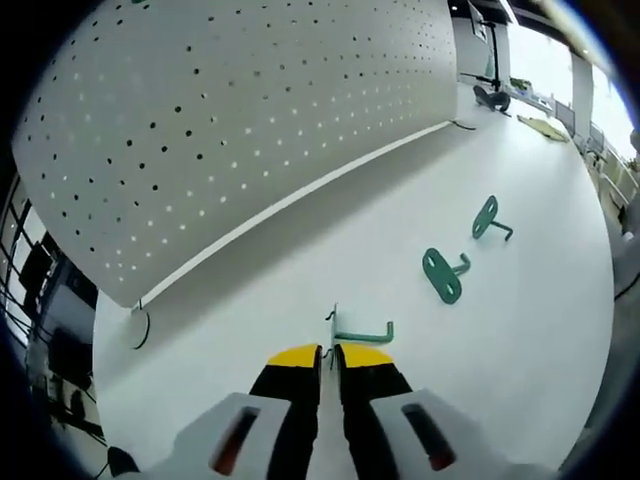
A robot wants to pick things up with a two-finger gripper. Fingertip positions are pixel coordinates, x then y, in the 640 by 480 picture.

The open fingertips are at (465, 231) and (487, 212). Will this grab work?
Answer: Yes

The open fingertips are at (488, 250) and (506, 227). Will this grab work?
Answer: No

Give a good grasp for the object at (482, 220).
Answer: [[467, 223], [496, 227]]

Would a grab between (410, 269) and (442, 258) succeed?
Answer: Yes

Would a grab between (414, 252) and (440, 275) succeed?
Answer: No

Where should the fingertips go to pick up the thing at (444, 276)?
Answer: [[396, 272], [467, 271]]

